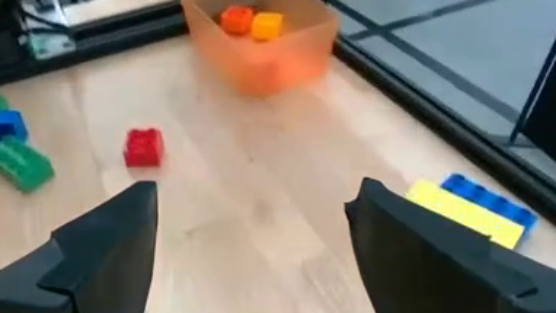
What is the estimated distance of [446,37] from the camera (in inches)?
91.65

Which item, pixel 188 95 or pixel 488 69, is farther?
pixel 488 69

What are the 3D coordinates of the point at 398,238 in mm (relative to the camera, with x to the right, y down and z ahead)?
(21, 14, 89)

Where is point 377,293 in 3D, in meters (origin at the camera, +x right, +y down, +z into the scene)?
(0.019, 0.026, 0.098)

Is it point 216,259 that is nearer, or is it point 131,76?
point 216,259

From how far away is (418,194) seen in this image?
0.360 metres

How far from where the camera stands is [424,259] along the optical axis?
8.2 cm

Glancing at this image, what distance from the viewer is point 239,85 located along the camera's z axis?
1.671 feet

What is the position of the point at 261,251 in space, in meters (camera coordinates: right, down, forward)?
(-0.014, 0.071, 0.365)

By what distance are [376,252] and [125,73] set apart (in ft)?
1.655

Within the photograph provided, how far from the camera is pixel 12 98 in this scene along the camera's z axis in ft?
1.656

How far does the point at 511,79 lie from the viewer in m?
2.057

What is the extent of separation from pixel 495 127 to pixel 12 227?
1770 mm

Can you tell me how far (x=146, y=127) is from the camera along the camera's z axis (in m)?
0.470

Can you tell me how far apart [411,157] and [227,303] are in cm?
21.3

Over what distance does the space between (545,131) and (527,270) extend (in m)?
1.761

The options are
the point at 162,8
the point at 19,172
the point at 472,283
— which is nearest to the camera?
the point at 472,283

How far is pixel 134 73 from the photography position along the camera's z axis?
0.544 meters

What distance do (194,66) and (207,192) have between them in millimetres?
207

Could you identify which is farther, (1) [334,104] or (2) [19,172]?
(1) [334,104]

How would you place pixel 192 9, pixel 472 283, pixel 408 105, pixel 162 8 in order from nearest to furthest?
pixel 472 283 → pixel 408 105 → pixel 192 9 → pixel 162 8

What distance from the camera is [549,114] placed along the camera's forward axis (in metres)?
1.602

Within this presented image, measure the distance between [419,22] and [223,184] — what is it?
7.423 feet
